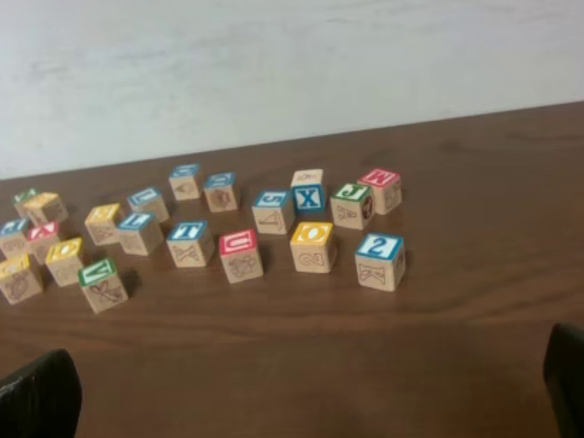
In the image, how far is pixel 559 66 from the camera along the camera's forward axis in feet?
1.790

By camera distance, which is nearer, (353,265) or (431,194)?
(353,265)

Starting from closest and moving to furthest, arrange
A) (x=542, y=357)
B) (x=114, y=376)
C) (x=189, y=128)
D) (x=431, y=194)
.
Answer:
(x=542, y=357) → (x=114, y=376) → (x=431, y=194) → (x=189, y=128)

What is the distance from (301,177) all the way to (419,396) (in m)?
0.249

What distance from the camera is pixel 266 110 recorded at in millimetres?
606

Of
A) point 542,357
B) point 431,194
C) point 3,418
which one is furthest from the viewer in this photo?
point 431,194

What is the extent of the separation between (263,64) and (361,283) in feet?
1.107

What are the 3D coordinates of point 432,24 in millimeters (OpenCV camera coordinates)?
(165, -228, 532)

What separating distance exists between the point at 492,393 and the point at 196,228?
0.268m

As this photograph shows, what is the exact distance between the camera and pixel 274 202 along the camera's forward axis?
43.0 cm

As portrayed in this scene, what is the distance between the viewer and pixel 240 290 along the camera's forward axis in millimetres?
380

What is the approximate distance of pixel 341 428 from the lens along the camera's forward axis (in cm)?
26.3

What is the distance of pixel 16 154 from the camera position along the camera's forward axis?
67.7cm

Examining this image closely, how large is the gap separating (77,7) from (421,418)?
580mm

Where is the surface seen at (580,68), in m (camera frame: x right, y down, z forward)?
(0.349, -0.181, 0.546)

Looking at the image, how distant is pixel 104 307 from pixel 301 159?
0.939 feet

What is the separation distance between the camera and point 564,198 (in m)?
0.403

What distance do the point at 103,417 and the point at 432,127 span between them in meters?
0.473

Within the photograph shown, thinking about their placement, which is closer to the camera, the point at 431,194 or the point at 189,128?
the point at 431,194

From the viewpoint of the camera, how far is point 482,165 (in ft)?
1.563

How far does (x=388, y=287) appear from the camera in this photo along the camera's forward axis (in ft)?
1.139

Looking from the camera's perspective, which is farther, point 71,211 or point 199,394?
point 71,211

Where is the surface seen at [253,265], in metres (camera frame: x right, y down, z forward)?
(-0.032, 0.038, 0.386)
